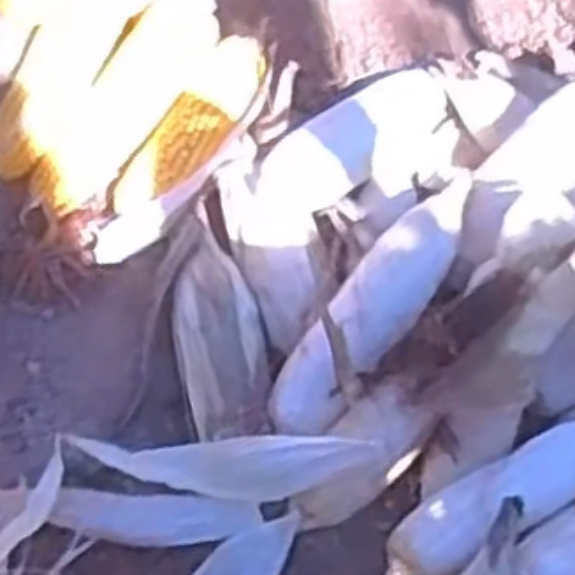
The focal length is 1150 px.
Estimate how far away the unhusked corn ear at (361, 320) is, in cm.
77.9
